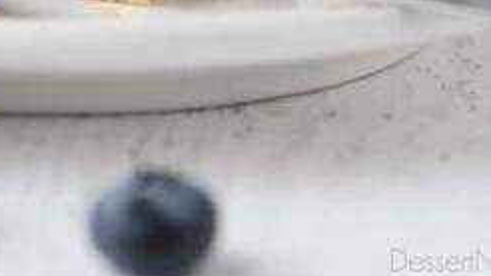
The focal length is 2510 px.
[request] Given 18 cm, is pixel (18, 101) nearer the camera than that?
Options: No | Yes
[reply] No
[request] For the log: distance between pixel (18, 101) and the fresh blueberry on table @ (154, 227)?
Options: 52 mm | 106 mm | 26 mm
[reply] 52 mm
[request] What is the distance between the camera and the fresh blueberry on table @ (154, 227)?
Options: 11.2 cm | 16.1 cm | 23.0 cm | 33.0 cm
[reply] 33.0 cm
